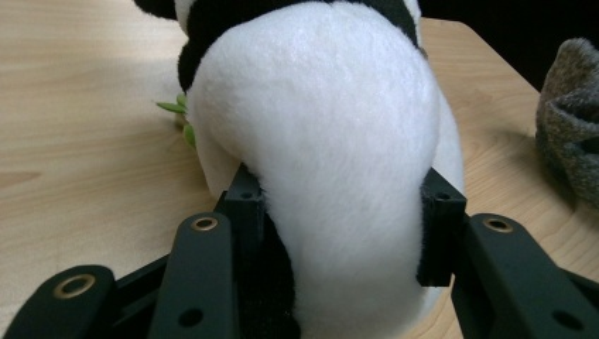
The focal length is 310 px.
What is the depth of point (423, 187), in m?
0.083
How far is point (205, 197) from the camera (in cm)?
18.1
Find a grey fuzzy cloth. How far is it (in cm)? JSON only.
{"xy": [568, 102], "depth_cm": 29.7}
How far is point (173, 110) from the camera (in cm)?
20.0
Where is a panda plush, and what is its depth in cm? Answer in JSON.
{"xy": [318, 108], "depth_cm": 7.8}
